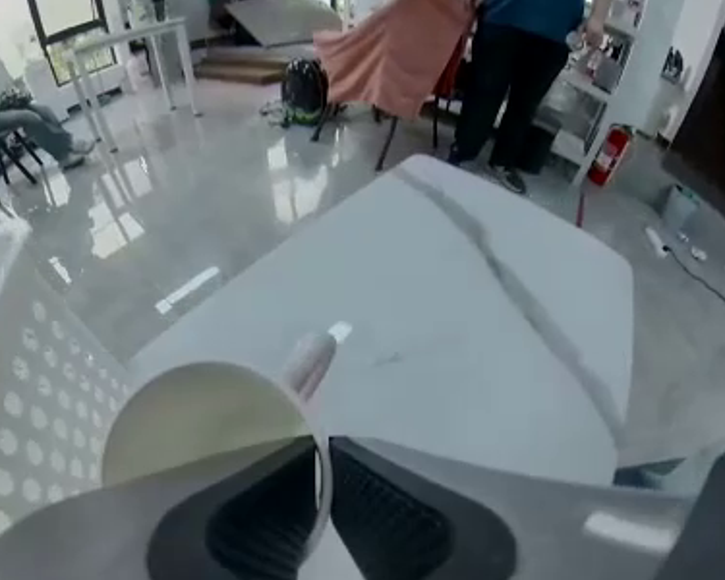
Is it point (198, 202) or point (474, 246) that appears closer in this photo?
point (474, 246)

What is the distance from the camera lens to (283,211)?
1166 mm

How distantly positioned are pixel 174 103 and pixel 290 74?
154.9 centimetres

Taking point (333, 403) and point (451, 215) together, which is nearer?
point (333, 403)

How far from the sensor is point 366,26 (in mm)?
1010

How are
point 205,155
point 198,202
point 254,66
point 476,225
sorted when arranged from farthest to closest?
point 254,66 → point 205,155 → point 198,202 → point 476,225

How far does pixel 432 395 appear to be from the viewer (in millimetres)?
293

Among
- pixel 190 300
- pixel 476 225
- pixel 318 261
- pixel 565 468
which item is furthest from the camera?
pixel 190 300

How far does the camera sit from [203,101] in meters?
2.18

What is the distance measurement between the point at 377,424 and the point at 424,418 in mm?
47

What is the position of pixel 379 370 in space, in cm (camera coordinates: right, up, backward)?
(1.9, -8.4, -30.3)

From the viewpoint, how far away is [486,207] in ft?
1.67

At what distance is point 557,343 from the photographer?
349 mm

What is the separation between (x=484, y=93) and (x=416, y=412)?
5.033 feet

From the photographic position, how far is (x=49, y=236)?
939mm

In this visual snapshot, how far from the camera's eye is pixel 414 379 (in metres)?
0.30

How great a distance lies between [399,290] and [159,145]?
2054 millimetres

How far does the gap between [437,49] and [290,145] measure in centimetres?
93.3

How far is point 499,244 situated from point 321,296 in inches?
11.67

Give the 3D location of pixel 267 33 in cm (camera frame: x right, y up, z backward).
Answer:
(-107.6, 324.9, -284.7)

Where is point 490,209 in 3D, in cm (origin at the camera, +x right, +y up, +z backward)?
(23.1, 14.3, -50.7)

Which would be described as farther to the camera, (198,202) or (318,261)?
(198,202)

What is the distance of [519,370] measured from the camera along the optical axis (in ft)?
1.05
